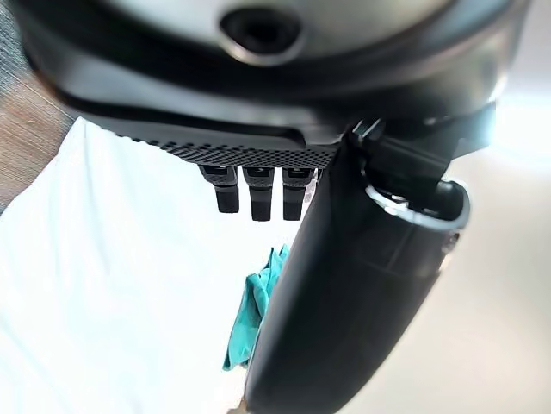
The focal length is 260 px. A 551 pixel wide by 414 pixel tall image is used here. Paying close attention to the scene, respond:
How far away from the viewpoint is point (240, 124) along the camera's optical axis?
0.064 m

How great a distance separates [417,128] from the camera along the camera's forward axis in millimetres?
63

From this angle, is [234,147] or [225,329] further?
[225,329]

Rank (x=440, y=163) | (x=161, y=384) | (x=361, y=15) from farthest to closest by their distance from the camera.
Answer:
1. (x=161, y=384)
2. (x=440, y=163)
3. (x=361, y=15)

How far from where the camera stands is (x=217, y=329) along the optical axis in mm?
346

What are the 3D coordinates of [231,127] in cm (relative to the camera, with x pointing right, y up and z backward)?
(-1.4, 2.2, -6.5)

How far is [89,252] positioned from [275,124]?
0.373m

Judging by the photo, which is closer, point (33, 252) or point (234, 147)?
point (234, 147)

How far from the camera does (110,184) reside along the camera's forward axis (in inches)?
13.90

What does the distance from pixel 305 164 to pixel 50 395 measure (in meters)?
0.408

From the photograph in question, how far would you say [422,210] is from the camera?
68 mm

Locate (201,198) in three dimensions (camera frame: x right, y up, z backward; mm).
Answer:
(-119, 26, -359)

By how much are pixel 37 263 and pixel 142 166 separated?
175 millimetres

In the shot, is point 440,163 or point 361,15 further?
point 440,163

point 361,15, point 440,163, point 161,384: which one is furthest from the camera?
point 161,384

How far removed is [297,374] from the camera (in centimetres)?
8.7

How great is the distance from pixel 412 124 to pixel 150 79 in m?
0.059

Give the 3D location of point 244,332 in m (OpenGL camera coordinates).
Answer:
(-0.063, -0.164, -0.375)

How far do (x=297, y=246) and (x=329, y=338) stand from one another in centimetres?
2.9

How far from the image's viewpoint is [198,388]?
34.0cm

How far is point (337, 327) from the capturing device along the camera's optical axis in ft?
0.252

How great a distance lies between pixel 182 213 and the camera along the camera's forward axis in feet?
1.158

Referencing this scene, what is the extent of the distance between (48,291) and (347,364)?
394mm
